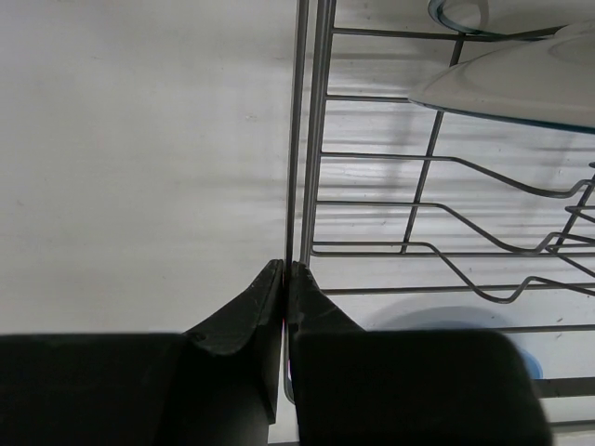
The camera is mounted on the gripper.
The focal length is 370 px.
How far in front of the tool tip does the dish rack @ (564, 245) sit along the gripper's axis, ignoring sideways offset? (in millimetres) approx. 83 millimeters
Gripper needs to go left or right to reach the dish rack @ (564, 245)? right
